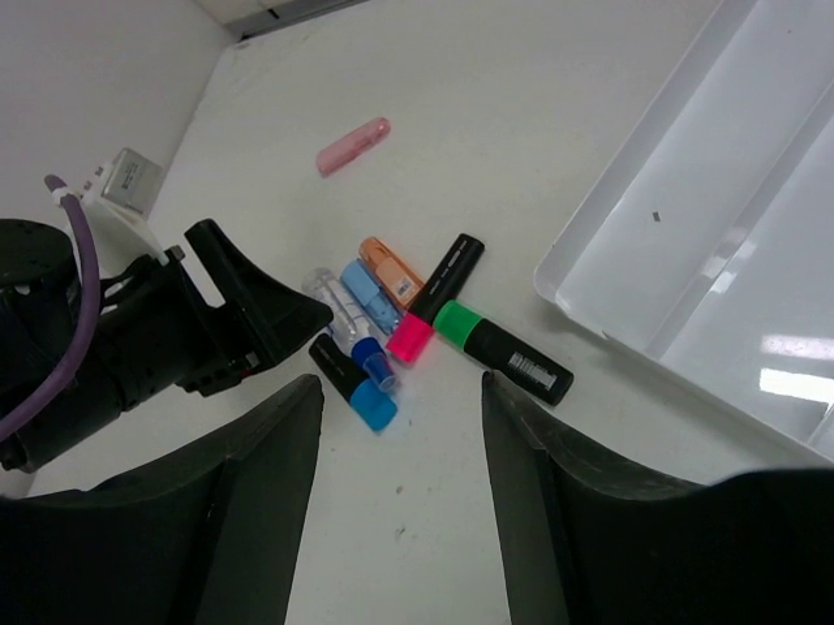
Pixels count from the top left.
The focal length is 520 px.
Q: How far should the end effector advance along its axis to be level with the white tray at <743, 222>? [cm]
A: 14.5 cm
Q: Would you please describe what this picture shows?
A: Several highlighters and other small, colourful pen-like items lie beside a white tray, with black gripper jaws in the foreground and another black robotic device with a purple cable on the left.
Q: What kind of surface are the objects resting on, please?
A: A plain white surface
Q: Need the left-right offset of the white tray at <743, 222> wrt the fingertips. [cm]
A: right: 19.0 cm
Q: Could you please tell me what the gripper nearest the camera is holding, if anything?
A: The gripper nearest the camera isn't holding anything; its jaws are open.
